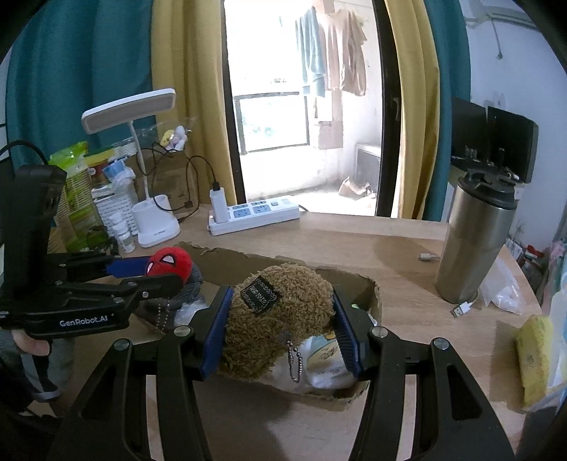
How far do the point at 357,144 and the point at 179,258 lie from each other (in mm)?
2588

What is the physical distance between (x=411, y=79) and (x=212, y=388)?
1.020 meters

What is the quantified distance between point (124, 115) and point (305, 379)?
404 mm

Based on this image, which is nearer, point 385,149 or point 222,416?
point 222,416

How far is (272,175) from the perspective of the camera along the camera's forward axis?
235.6 centimetres

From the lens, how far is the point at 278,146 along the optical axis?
2253 mm

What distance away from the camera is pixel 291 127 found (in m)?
2.199

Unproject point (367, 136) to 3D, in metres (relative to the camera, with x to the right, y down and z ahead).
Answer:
(1.024, -1.118, 2.246)

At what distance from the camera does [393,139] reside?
3.195 ft

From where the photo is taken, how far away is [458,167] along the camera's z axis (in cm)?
79.5

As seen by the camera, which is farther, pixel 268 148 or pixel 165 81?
pixel 268 148

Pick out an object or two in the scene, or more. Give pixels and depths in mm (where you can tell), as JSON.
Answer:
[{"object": "white desk lamp", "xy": [149, 213], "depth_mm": 422}, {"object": "yellow sponge", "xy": [535, 358]}, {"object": "white power strip", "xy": [255, 213], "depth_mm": 441}, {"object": "brown fuzzy plush", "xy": [279, 318], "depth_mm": 97}, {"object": "steel tumbler", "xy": [475, 241]}, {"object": "red plush", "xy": [170, 262], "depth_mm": 174}]

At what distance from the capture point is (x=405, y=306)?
0.788ft

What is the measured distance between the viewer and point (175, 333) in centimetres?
7.3

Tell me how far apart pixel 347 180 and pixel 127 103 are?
229.0cm

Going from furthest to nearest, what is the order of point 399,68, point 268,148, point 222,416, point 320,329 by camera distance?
point 268,148 > point 399,68 > point 222,416 > point 320,329

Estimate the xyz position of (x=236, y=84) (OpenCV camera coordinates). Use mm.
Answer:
(-438, -1464, 1789)

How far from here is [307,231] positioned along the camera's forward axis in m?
0.420
